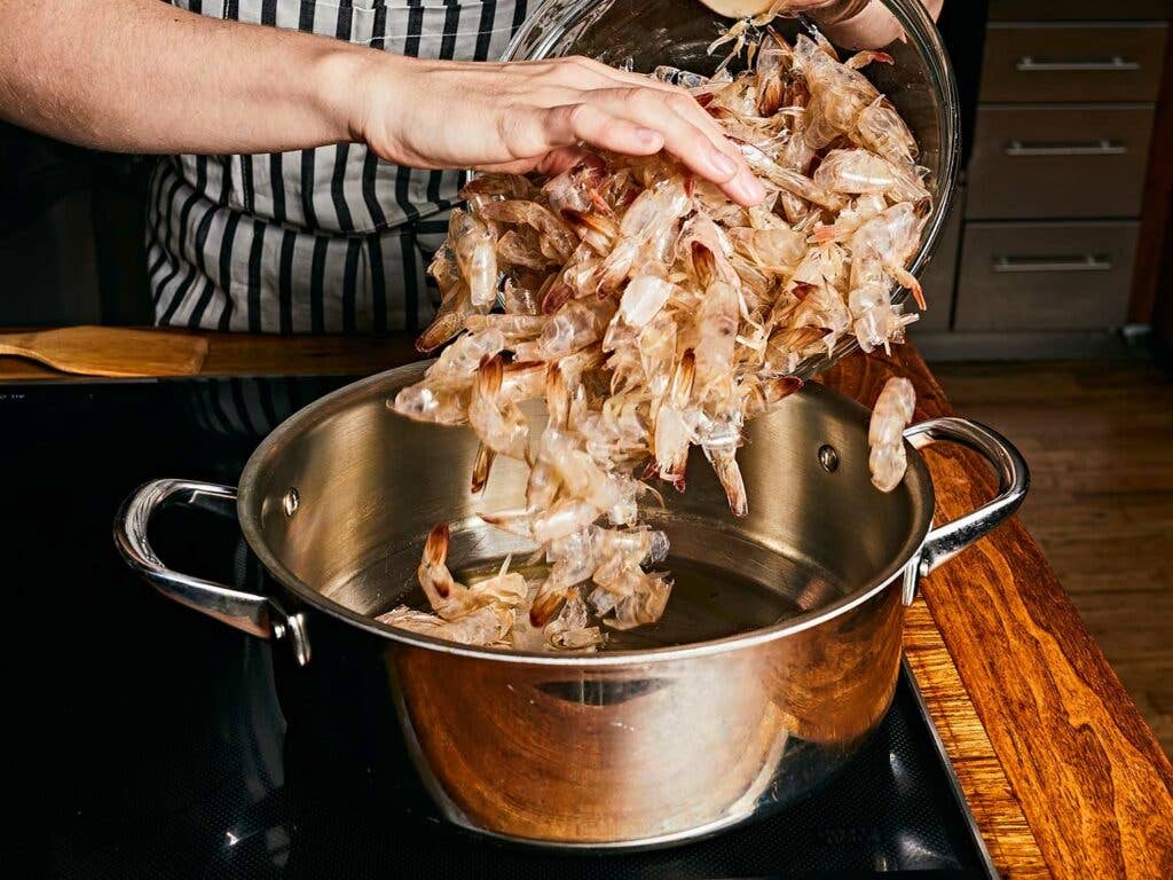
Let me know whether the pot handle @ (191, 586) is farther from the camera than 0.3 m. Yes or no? yes
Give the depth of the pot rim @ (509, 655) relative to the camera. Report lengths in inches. about 29.0 in
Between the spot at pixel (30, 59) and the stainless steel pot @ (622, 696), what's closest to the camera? the stainless steel pot @ (622, 696)
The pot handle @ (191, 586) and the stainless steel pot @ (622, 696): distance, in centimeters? about 17.6 cm
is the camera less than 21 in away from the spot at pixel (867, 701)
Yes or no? no
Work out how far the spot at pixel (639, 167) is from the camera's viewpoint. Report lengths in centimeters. about 87.5 cm
